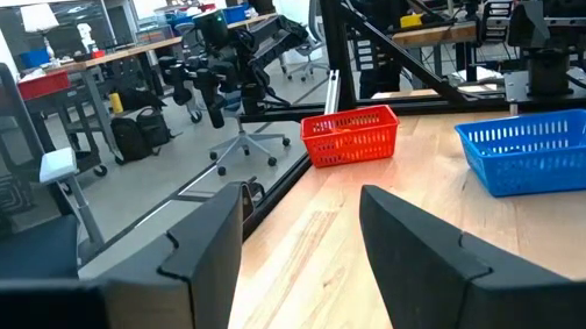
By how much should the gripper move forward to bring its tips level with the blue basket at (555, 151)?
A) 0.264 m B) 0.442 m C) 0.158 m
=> A)
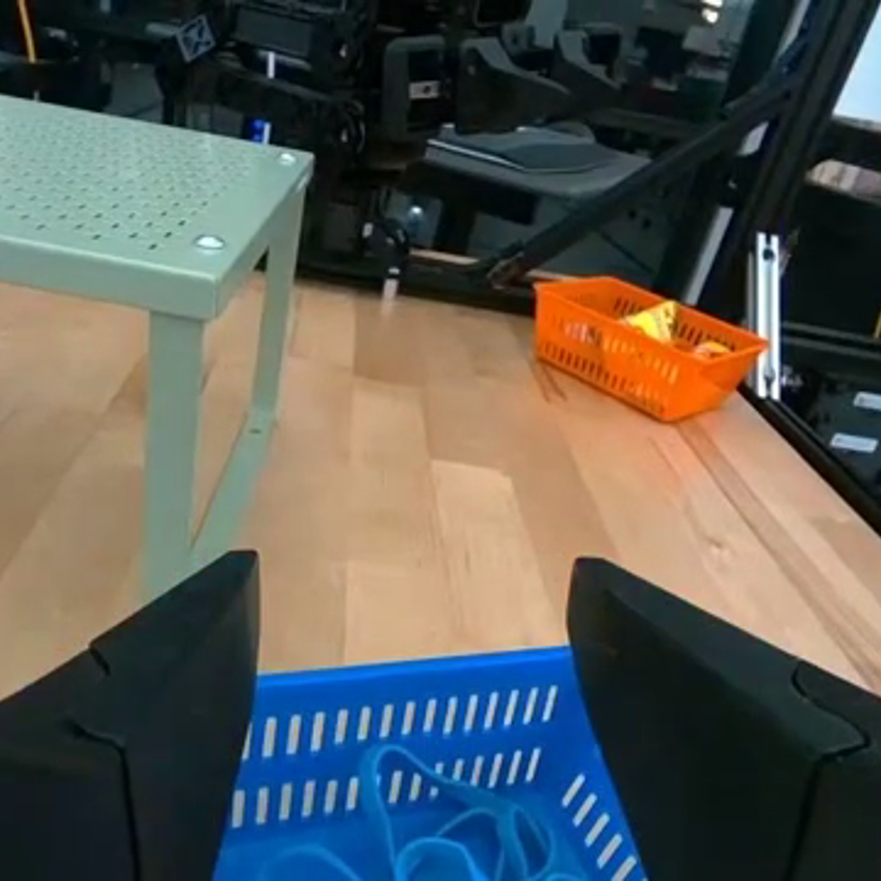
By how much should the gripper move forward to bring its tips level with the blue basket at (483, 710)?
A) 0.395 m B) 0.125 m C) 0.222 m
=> B)
